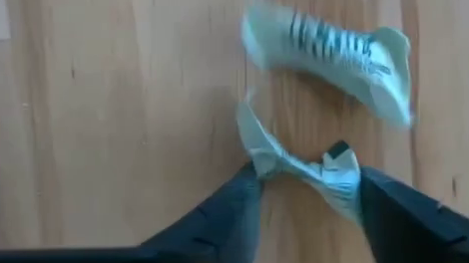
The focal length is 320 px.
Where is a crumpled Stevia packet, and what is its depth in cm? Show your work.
Location: (300, 163)
Edge pixels: (239, 131), (360, 189)
Apparent size = √((360 - 239)² + (189 - 131)²) = 134 px
Actual size ≈ 4.0 cm
Depth = focal length × actual size / apparent size = 320 × 4.0 / 134 = 9.6 cm
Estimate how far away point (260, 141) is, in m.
0.09
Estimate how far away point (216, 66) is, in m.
0.10
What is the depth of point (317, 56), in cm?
8.8
